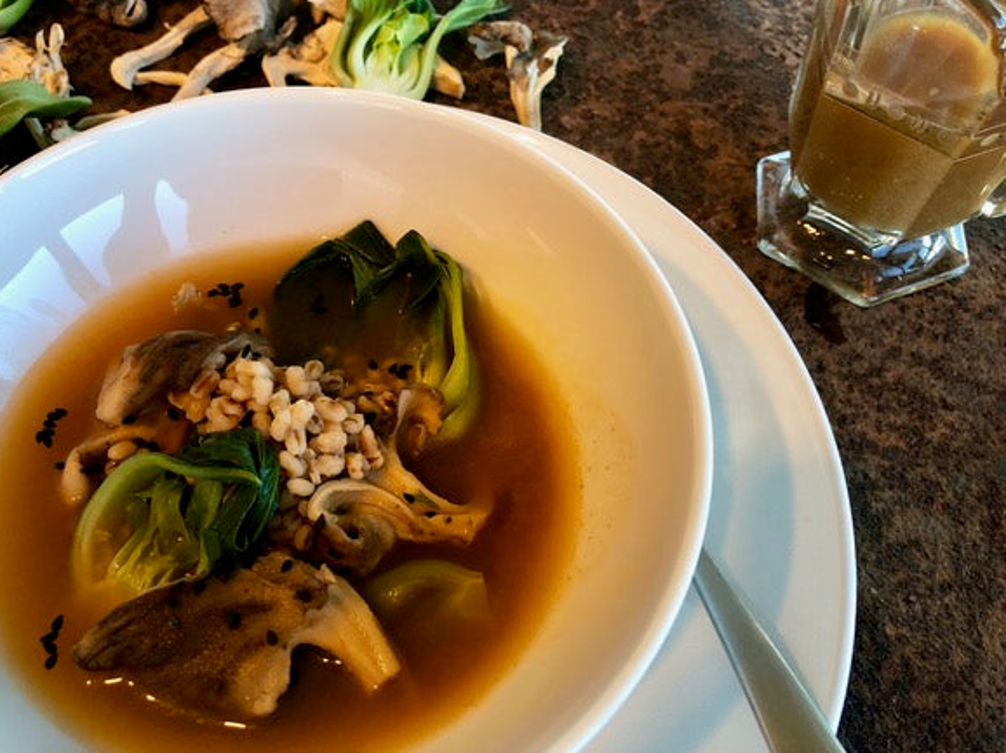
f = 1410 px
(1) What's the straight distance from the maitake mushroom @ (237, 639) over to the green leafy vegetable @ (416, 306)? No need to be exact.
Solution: 10 centimetres
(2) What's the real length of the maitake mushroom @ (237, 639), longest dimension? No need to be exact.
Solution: 7 centimetres
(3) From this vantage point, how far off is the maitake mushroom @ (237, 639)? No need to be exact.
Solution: 31 centimetres
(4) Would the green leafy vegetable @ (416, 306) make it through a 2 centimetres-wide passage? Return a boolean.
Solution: False
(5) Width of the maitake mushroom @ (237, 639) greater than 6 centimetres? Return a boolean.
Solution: False
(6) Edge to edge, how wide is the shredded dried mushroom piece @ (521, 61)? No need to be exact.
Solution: 2 centimetres
